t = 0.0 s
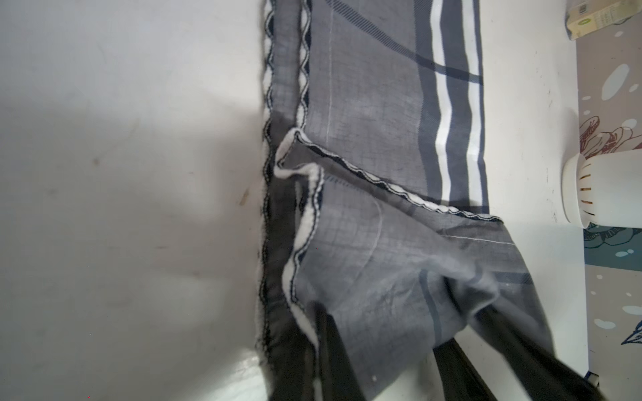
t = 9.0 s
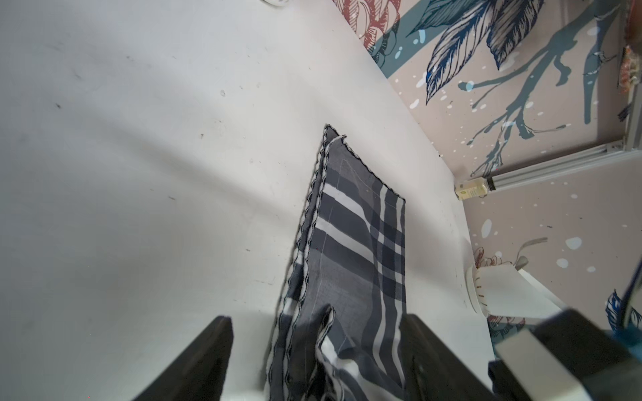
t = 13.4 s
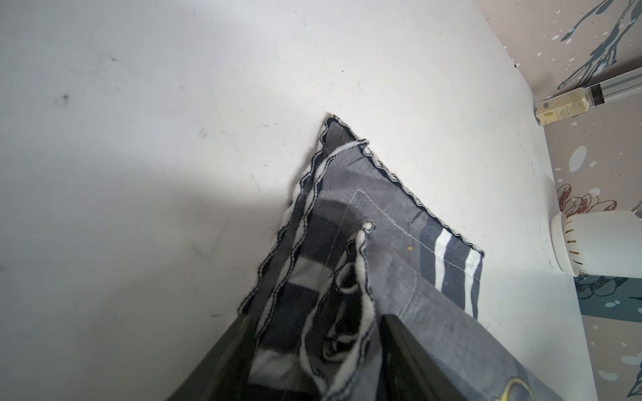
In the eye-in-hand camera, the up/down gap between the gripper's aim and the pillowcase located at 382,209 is 1 centimetre up.
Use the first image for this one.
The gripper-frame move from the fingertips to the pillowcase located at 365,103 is 3 centimetres to the right, 7 centimetres up and 7 centimetres forward.
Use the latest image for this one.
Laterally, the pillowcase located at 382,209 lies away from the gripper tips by 4 centimetres to the right.
